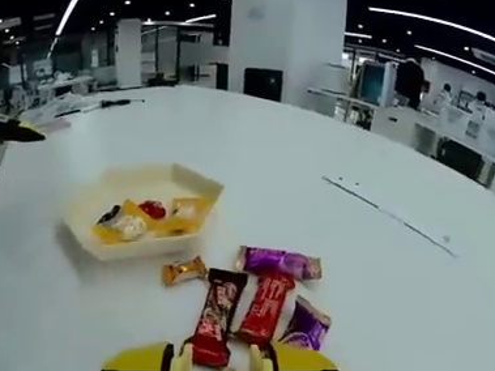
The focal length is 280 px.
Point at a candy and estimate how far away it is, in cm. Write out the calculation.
Location: (254, 260)
Edge pixels: (238, 257), (321, 270)
Size in pixels = √((321 − 238)² + (270 − 257)²) = 84 px
Physical size ≈ 8.7 cm
Distance from the camera = focal length × physical size ÷ size in pixels = 280 × 8.7 ÷ 84 = 29.0 cm
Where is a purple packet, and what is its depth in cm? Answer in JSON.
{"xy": [308, 325], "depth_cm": 20.6}
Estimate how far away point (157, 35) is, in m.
5.411
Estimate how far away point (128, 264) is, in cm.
28.0
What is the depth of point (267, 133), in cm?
72.7
